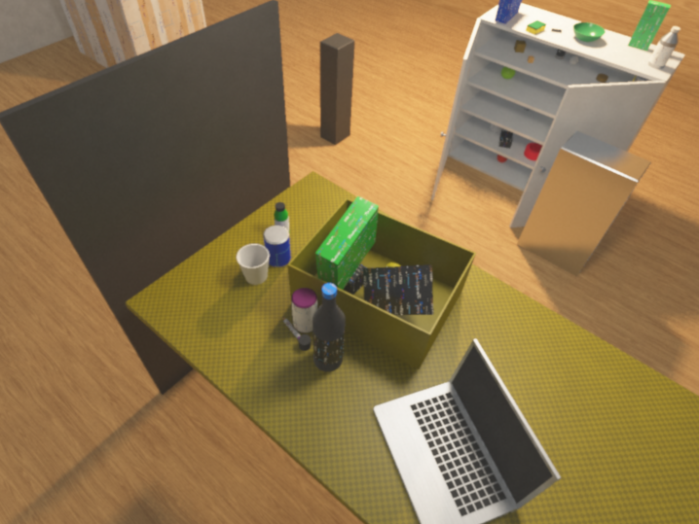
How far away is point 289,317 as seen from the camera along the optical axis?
52.69 inches

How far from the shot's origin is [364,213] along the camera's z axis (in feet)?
4.09

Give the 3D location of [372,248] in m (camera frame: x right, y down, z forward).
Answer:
(0.071, -0.042, 1.499)

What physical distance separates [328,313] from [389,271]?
27.8 centimetres

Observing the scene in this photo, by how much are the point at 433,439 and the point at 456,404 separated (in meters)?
0.11

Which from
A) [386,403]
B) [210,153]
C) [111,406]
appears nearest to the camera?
[386,403]

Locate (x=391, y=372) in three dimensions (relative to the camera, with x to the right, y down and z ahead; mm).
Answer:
(109, 285, 1241)

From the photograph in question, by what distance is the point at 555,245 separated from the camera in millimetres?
2454

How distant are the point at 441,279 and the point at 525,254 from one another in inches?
51.96

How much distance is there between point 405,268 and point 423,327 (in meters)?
0.18

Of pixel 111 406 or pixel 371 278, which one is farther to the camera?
pixel 111 406

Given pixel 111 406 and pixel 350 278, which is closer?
pixel 350 278

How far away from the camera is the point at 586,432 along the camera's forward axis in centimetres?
116.0

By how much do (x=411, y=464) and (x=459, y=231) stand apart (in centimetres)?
175.6

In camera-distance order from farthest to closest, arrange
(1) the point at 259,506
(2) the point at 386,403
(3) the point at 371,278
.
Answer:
1. (1) the point at 259,506
2. (3) the point at 371,278
3. (2) the point at 386,403

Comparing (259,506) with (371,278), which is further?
(259,506)

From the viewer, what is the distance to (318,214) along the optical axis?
5.278 feet

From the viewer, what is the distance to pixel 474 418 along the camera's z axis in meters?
1.13

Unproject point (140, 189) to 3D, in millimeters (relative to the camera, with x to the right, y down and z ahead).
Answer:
(-586, -205, 1359)

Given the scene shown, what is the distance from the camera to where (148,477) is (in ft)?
5.78

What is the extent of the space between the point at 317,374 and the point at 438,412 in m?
0.31

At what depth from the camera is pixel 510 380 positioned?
1.24 m

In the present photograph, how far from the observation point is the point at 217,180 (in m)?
1.58
